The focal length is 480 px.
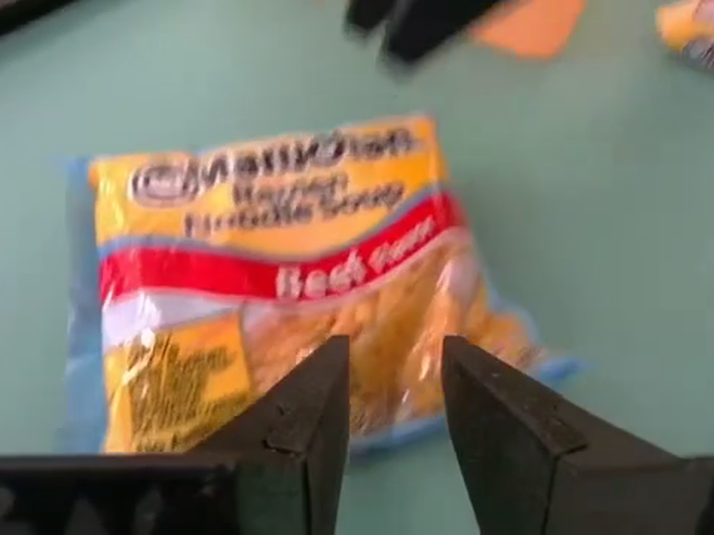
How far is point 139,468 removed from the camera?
35mm

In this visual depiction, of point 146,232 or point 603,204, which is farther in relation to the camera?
point 603,204

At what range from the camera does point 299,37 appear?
10.66 inches

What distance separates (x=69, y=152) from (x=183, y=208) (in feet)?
0.33

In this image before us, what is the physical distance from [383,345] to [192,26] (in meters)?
0.23

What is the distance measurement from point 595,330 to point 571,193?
0.225 ft

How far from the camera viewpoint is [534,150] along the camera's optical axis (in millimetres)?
226

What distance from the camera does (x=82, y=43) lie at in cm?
25.3

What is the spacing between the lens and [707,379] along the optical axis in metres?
0.16

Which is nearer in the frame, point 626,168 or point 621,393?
point 621,393

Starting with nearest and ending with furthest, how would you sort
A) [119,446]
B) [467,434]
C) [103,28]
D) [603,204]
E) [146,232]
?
[467,434]
[119,446]
[146,232]
[603,204]
[103,28]

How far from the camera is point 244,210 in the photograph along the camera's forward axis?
5.69 inches

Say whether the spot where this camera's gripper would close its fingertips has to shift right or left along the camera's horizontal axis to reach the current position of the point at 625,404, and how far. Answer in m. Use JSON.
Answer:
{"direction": "right", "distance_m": 0.077}

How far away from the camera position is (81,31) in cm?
25.9

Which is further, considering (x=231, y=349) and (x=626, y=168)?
(x=626, y=168)

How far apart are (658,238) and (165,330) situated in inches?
7.50

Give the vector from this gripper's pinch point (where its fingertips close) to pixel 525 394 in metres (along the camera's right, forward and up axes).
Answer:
(0.017, -0.034, 0.000)

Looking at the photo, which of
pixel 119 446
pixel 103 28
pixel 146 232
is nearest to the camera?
pixel 119 446

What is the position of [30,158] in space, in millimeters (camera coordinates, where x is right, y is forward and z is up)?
(-139, 202, 46)

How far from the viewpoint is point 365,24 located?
0.18 m

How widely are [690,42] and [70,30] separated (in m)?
0.35

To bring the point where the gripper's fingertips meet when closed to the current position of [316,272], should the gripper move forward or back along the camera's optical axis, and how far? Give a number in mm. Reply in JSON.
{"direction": "forward", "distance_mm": 28}

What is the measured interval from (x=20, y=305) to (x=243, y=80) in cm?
14.7

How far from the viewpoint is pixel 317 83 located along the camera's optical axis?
246 mm

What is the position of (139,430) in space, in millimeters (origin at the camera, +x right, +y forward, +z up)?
(-52, 113, -39)

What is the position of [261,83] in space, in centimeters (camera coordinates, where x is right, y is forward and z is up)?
(-4.8, 24.3, 9.3)

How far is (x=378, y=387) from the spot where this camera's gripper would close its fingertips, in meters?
0.03
